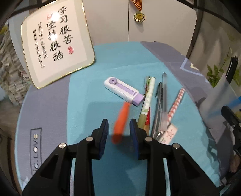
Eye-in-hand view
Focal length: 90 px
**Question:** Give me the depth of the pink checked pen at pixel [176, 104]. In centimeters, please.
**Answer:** 14

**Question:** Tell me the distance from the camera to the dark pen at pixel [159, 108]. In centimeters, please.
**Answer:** 15

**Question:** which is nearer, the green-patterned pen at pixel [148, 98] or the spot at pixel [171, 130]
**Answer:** spot at pixel [171, 130]

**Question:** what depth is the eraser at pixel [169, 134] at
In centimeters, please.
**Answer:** 11

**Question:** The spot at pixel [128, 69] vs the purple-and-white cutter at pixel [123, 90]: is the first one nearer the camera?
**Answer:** No.

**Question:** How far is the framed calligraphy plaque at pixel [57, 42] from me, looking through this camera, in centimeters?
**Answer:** 15

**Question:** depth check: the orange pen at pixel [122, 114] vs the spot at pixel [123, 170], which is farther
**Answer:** orange pen at pixel [122, 114]

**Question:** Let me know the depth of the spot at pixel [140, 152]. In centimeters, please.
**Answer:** 6

